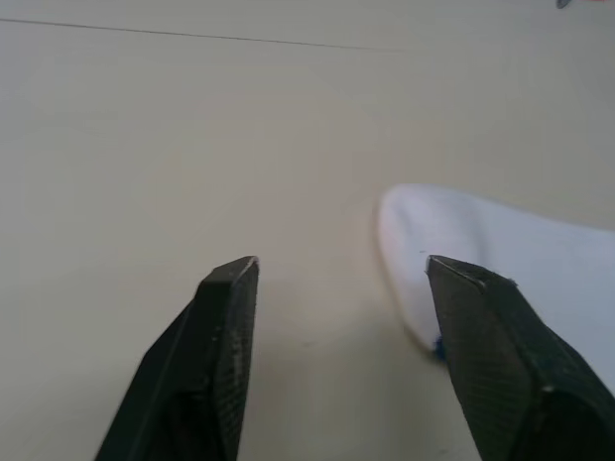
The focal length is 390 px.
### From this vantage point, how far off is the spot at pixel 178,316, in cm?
7.0 centimetres.

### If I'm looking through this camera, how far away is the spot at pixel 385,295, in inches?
5.1 inches.

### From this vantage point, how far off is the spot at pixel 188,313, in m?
0.068 metres.

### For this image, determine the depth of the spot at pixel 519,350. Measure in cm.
6.0 centimetres.

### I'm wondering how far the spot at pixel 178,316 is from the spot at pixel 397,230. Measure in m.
0.093 metres.

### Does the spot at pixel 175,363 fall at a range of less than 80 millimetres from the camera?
Yes.

